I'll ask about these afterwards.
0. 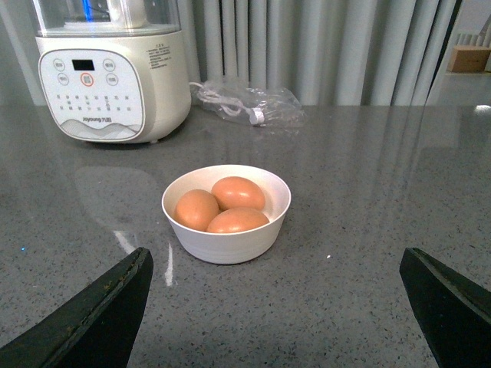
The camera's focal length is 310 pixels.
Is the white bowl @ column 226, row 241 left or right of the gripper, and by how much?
Around 2.4 centimeters left.
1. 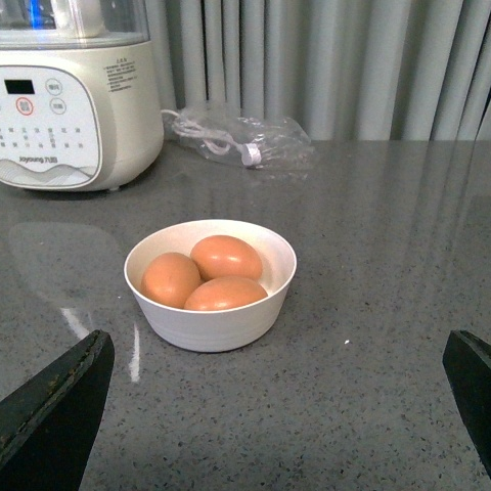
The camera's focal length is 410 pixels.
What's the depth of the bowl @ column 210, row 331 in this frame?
Estimated at 24.7 centimeters.
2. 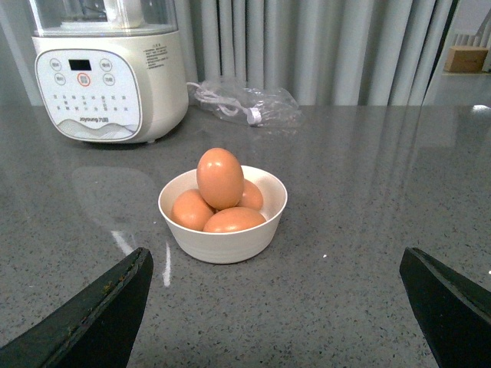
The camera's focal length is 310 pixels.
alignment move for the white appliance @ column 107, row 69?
Just 19.7 centimeters left and 0.3 centimeters up.
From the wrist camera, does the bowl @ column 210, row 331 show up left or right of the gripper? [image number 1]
The answer is left.
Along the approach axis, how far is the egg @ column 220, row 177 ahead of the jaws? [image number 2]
The egg @ column 220, row 177: 15.6 centimeters.
